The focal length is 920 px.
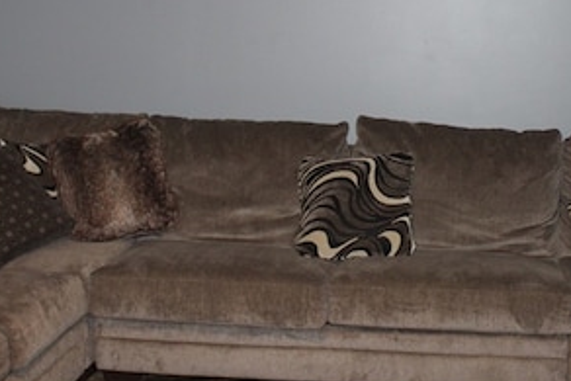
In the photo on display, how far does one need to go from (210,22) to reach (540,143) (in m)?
1.69

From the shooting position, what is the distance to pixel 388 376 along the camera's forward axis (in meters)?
3.57

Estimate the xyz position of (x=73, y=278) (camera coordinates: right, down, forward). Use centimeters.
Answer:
(-79, 33, 360)

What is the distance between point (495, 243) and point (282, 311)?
1.01 meters

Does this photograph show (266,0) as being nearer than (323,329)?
No

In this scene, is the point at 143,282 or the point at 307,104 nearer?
the point at 143,282

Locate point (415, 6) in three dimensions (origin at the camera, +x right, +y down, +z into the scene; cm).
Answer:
(61, -87, 425)

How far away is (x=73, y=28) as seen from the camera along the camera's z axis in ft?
15.1

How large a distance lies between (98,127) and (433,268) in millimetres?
1687

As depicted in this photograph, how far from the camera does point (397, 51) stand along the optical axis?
14.2ft

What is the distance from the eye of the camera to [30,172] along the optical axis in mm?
3991

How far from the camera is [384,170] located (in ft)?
12.9

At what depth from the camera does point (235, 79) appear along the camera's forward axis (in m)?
4.49

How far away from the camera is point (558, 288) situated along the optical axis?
3.41 m

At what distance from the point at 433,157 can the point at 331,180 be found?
0.47m

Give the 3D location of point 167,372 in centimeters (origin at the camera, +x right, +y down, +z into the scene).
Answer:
(-45, 70, 373)

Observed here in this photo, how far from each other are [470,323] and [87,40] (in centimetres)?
238

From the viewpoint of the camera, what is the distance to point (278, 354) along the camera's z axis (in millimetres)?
3627

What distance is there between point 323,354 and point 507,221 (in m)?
0.99

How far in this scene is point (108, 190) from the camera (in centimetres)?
402

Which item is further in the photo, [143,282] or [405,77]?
[405,77]
